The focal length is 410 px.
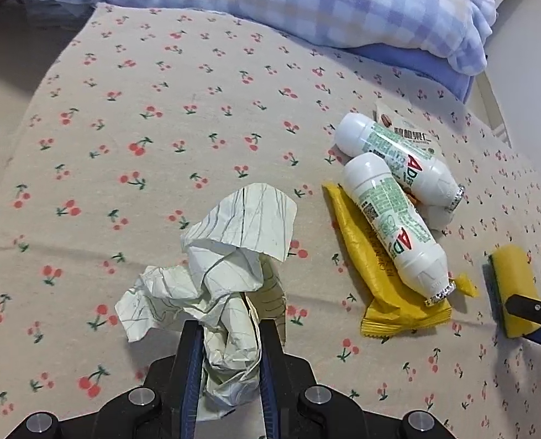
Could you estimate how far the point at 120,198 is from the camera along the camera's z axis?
0.20m

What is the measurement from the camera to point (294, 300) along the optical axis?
0.678 feet

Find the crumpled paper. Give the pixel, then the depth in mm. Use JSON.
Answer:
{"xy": [219, 270], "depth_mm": 98}

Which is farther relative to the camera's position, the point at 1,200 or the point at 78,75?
the point at 78,75

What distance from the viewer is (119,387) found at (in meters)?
0.15

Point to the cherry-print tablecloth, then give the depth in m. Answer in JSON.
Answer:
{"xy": [142, 104], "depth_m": 0.243}

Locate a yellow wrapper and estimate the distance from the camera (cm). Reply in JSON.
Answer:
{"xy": [384, 291], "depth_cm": 21.2}

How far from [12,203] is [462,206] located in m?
0.40

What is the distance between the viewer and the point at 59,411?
0.13 meters

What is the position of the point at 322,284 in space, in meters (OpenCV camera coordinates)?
(0.035, 0.042, 0.219)

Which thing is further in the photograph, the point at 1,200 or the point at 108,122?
the point at 108,122

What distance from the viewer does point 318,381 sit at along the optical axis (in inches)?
7.37

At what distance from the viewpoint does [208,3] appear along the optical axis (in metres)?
0.36

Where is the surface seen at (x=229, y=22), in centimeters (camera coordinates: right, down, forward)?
(-4.0, -22.3, 33.6)

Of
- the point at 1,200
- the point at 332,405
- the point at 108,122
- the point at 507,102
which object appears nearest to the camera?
the point at 332,405

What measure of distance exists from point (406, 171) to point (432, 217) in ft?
0.17

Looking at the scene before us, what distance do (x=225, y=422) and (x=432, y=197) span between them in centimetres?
21.5

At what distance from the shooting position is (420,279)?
0.677 feet

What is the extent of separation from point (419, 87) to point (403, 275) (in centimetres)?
29.6

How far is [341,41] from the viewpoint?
0.35m
